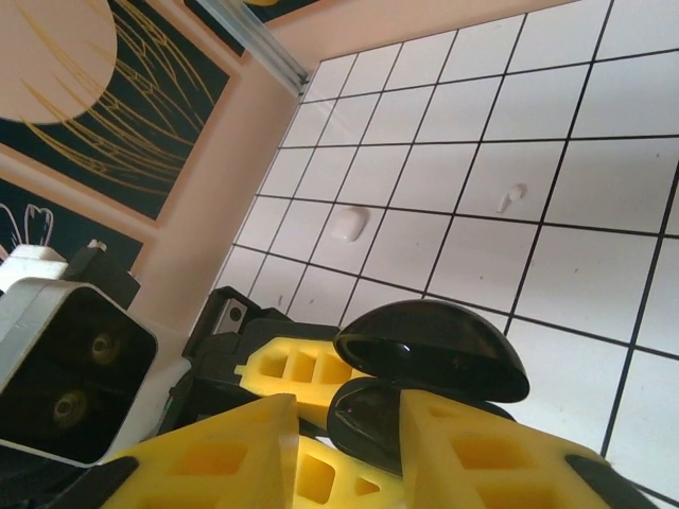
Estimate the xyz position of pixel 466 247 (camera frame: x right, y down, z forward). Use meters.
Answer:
(0.141, -0.013, 0.465)

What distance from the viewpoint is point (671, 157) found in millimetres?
374

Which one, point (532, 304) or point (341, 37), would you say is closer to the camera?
point (532, 304)

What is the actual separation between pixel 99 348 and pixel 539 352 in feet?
1.197

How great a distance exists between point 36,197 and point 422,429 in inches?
27.90

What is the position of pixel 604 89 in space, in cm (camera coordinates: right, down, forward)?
(28.0, -17.9, 43.8)

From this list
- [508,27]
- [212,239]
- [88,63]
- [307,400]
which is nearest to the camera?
[307,400]

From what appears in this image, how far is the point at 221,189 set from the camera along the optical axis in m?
0.803

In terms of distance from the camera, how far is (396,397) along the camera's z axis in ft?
0.338

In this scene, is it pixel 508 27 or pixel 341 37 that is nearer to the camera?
pixel 508 27

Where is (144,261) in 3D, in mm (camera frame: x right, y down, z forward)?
(-336, 4, 722)

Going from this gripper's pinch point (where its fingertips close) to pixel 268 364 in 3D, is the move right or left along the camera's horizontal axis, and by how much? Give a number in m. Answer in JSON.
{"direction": "left", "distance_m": 0.026}

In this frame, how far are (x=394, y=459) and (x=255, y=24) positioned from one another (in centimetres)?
85.4

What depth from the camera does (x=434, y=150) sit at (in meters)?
0.551

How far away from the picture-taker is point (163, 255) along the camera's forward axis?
0.744 meters

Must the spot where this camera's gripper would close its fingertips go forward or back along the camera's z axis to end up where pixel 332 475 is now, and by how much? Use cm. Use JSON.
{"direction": "forward", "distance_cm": 2.4}

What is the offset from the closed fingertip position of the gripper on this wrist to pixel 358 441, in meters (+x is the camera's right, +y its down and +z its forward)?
(0.003, 0.010, 0.009)

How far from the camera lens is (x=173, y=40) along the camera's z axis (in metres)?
0.706

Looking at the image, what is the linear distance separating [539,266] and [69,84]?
0.681 m

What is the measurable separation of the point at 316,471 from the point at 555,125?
0.466m

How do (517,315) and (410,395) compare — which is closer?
(410,395)

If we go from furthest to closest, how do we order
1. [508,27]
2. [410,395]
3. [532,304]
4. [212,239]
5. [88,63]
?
[212,239], [88,63], [508,27], [532,304], [410,395]

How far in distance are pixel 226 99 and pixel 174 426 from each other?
760 mm

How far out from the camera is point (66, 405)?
4.26 inches

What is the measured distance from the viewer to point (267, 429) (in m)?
0.072

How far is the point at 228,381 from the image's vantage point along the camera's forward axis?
141 millimetres

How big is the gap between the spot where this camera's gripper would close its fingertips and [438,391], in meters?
0.024
